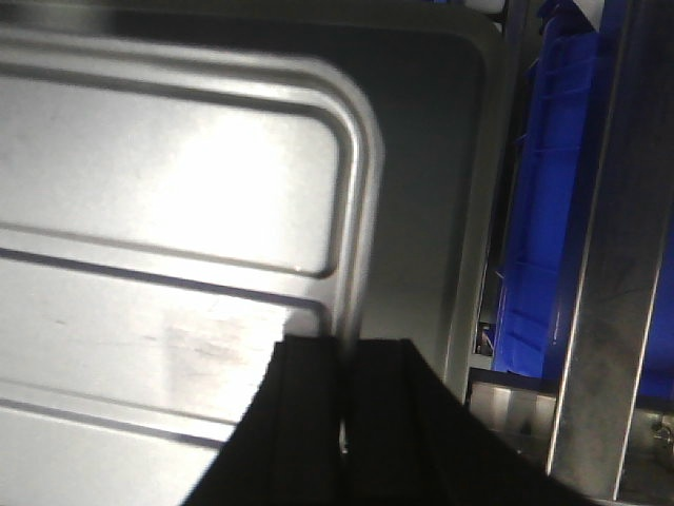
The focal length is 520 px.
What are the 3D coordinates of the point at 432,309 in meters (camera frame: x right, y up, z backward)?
(0.052, -0.040, -0.286)

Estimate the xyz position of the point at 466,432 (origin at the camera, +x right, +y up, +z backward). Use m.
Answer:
(0.019, -0.029, -0.077)

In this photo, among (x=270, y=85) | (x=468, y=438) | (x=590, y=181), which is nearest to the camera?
(x=468, y=438)

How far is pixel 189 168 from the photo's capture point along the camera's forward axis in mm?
129

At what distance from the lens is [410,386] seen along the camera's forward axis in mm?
94

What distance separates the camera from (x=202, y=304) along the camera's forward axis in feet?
0.436

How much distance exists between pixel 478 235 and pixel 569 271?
0.156 ft

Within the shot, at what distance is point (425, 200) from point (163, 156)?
18.4 cm

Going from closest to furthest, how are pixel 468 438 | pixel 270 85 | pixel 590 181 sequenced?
pixel 468 438 < pixel 270 85 < pixel 590 181

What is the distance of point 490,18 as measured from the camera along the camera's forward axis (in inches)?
11.33

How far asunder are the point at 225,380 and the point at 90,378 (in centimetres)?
3.9

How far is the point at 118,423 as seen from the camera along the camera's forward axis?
0.146 metres

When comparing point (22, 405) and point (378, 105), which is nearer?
point (22, 405)

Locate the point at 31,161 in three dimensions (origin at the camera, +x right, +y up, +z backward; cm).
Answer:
(-7.8, 1.9, -13.4)

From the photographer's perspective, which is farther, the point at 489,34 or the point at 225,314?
the point at 489,34

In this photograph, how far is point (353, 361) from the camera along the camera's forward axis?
106mm

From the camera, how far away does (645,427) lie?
26.4 centimetres

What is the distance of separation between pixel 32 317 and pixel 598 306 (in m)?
0.246

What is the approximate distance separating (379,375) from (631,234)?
0.212 metres

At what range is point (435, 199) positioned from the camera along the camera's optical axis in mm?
287

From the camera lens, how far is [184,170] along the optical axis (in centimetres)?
12.9

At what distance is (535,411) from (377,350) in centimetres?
20.6
